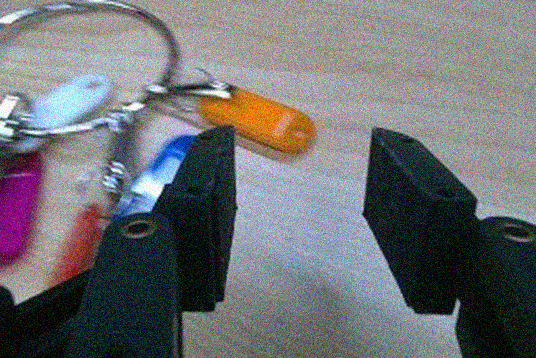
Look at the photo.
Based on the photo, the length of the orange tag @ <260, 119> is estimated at 45 mm.
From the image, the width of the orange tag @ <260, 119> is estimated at 18 mm.
